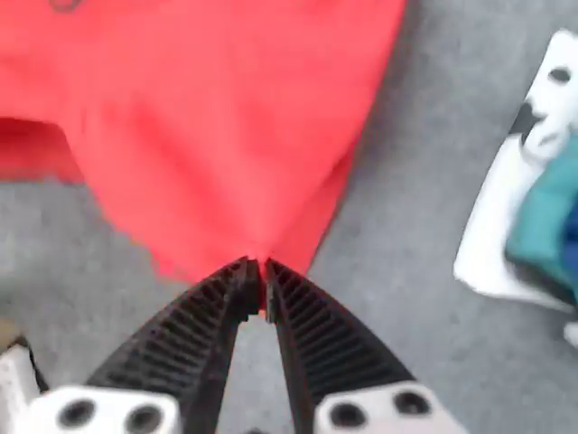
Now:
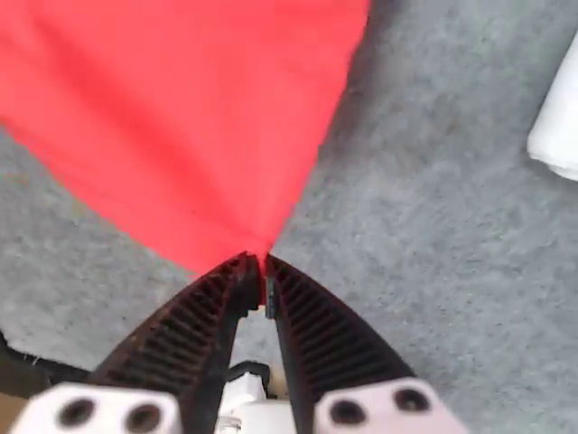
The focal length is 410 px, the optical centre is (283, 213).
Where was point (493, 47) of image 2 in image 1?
[428, 210]
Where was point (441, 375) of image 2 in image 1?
out of view
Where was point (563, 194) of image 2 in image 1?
[486, 305]
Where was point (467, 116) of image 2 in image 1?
[415, 250]
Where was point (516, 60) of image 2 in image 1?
[443, 218]
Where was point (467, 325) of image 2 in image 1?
hidden
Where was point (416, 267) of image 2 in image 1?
hidden
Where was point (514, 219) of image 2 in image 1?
[455, 322]
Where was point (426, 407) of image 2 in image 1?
on the gripper
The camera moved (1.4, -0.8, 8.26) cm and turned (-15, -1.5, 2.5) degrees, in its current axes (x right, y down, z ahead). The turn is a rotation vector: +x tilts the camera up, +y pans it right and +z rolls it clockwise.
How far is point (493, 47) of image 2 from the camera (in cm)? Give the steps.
Same point in image 1: (428, 210)
Lens distortion: small
With the camera's turn undone = (428, 210) rotated by (15, 1.5, -2.5) degrees = (444, 92)
Disparity in x = 444 - 493 = -49 px
Pixels from centre = 444 - 283 = 161 px
Depth = (focal length * move right - pixels from centre * move ahead) / disparity = (410 * 1.4 - 161 * 8.26) / (-49) = (574 - 1329.86) / (-49) = -755.86 / (-49) = 15.4 cm
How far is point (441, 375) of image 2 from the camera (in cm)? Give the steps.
Same point in image 1: out of view, so can't triangulate
Estimated depth ~ 23.4 cm
